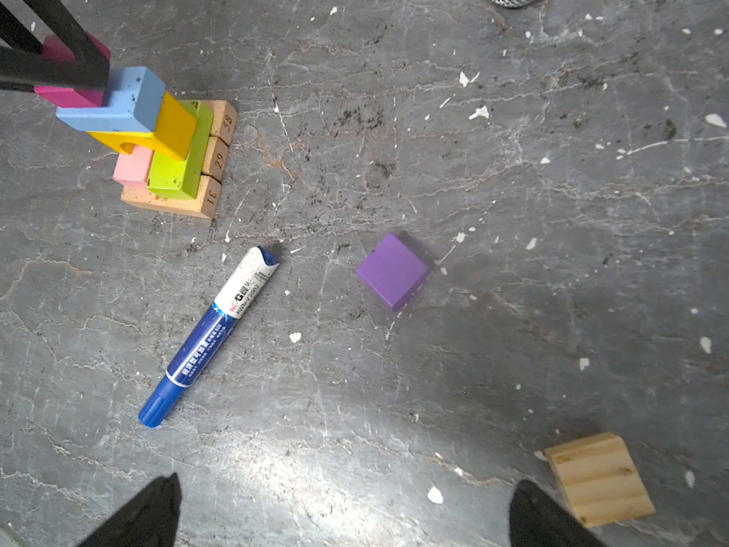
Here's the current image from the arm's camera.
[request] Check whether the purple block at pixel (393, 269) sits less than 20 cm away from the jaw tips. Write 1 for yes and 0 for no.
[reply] 1
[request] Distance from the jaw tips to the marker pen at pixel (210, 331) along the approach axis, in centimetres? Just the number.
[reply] 12.3
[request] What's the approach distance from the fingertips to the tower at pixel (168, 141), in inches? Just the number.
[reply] 6.7
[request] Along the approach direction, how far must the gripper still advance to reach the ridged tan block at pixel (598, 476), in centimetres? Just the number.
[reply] 4.1
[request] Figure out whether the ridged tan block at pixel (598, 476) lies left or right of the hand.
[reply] right
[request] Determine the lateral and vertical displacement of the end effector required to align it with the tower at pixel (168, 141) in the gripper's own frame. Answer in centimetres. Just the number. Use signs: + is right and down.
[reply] (-10.5, -6.9)
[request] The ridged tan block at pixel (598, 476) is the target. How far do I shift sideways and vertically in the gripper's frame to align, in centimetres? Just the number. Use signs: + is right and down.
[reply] (11.2, 4.8)
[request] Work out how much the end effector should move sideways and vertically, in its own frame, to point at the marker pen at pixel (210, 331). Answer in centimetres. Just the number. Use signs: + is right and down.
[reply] (-8.0, 2.9)
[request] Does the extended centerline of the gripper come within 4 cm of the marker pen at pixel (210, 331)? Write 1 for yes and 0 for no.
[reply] 0
